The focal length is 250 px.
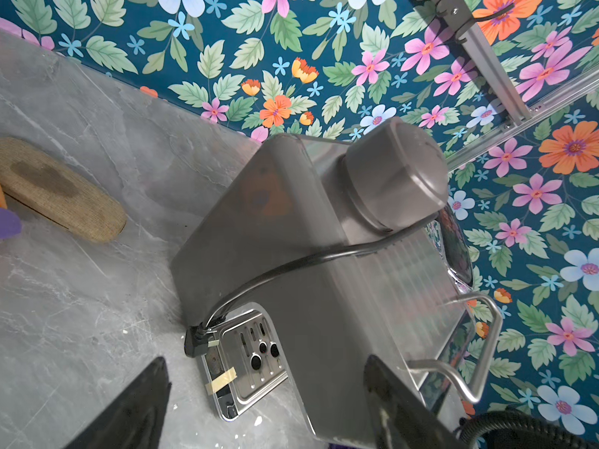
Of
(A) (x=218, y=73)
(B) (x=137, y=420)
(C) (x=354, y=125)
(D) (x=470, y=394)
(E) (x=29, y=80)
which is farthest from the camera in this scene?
(C) (x=354, y=125)

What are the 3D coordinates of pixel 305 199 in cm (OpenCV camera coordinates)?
(0.3, -1.5, 16.8)

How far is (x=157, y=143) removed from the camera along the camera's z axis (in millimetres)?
421

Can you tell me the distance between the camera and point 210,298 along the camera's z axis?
265 millimetres

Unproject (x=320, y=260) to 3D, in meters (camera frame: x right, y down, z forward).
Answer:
(0.012, 0.021, 0.155)

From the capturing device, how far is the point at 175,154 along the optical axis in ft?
1.435

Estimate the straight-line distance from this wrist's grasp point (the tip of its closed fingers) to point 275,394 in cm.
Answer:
33.7

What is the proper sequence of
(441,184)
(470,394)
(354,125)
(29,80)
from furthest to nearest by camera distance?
1. (354,125)
2. (29,80)
3. (441,184)
4. (470,394)

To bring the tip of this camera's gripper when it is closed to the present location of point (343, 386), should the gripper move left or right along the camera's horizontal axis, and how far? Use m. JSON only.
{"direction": "right", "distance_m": 0.037}

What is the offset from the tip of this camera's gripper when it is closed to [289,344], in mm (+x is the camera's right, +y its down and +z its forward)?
(2, 33, 93)

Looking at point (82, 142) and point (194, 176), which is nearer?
point (82, 142)

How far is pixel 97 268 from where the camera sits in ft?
0.942

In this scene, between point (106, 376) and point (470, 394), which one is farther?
point (106, 376)

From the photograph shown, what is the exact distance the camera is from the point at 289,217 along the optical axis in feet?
0.571

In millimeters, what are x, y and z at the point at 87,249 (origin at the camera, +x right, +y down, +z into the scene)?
(-268, 29, 288)

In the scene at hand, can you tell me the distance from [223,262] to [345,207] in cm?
13.0

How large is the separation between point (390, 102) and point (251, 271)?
1.904ft

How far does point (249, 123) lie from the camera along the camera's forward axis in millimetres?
582

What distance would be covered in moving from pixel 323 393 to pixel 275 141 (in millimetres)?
166

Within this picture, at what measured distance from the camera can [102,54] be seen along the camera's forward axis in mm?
395

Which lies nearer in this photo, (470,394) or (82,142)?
(470,394)

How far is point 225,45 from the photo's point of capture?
43.7 centimetres

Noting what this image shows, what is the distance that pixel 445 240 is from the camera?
412 millimetres

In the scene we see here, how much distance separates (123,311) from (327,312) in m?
0.271

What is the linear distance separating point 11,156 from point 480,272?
3.371 ft

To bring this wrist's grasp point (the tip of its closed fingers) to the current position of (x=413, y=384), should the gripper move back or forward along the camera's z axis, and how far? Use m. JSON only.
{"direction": "forward", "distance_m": 0.054}

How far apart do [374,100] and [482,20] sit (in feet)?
0.688
